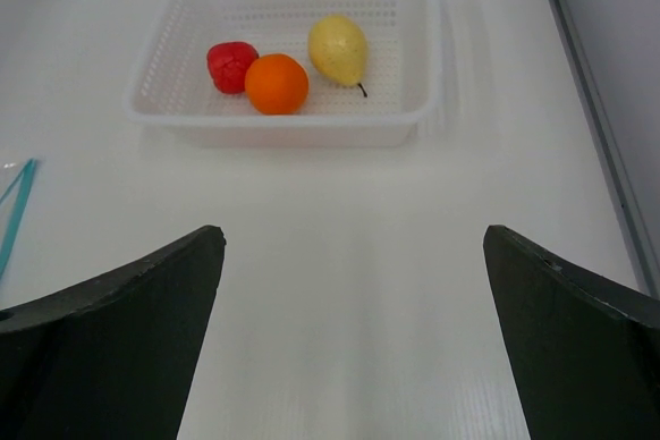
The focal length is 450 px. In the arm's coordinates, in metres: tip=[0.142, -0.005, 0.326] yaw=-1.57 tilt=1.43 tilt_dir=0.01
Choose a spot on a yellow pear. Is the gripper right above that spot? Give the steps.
Yellow pear: pixel (336, 40)
Going straight down, the gripper lands at: (381, 369)
Gap right in the picture ≈ -0.045 m
Gap up in the picture ≈ 0.361 m
Picture right, in the arm's axes = (cos(yaw), sin(yaw)) = (cos(-1.57), sin(-1.57)) = (0.001, -1.000)
Picture up, in the arm's axes = (-sin(yaw), cos(yaw)) = (1.000, 0.001)
Move = gap right · picture right + gap up · picture up = -0.045 · (0.001, -1.000) + 0.361 · (1.000, 0.001) = (0.361, 0.045) m
Target = tip + move = (0.142, -0.005) + (0.361, 0.045) = (0.503, 0.040) m
Length of the move = √(0.361² + 0.045²) = 0.364 m
Lined up (within 0.02 m)? 0.364 ≥ 0.02, so no
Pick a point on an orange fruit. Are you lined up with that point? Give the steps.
Orange fruit: pixel (278, 87)
Going straight down, the gripper lands at: (381, 369)
Gap right in the picture ≈ -0.112 m
Gap up in the picture ≈ 0.296 m
Picture right, in the arm's axes = (cos(yaw), sin(yaw)) = (cos(-1.57), sin(-1.57)) = (0.001, -1.000)
Picture up, in the arm's axes = (-sin(yaw), cos(yaw)) = (1.000, 0.001)
Move = gap right · picture right + gap up · picture up = -0.112 · (0.001, -1.000) + 0.296 · (1.000, 0.001) = (0.296, 0.112) m
Target = tip + move = (0.142, -0.005) + (0.296, 0.112) = (0.438, 0.107) m
Length of the move = √(0.296² + 0.112²) = 0.316 m
Lined up (within 0.02 m)? 0.316 ≥ 0.02, so no
